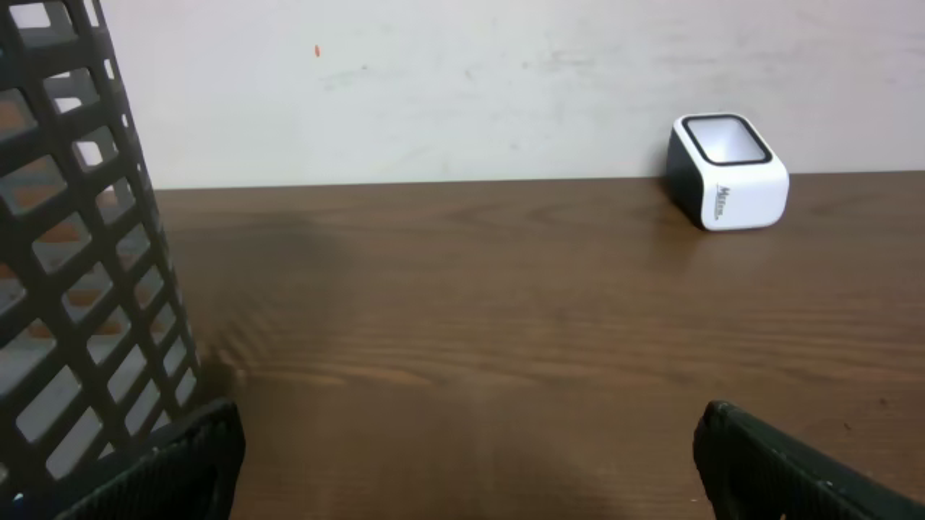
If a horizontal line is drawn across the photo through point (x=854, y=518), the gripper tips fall above it.
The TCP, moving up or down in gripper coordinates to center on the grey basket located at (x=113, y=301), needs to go 2.9 cm down.
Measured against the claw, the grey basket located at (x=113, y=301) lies left.
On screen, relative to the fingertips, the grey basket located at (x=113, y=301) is higher.
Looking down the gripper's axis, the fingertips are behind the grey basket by 9.7 cm.
